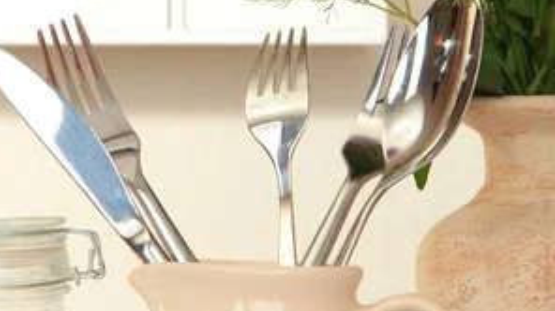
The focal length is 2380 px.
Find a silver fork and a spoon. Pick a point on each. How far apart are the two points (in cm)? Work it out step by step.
Silver fork: at (107, 126), depth ≈ 111.7 cm
Spoon: at (424, 98), depth ≈ 106.8 cm
Offset in the image plane ≈ 14.5 cm
Depth offset = 111.7 - 106.8 = 4.9 cm
Total distance = sqrt(offset in the image plane^2 + depth offset^2) = sqrt(14.5^2 + 4.9^2) = 15.3 cm
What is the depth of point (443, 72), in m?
1.066
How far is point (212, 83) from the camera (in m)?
2.230
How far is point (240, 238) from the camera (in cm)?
223.0
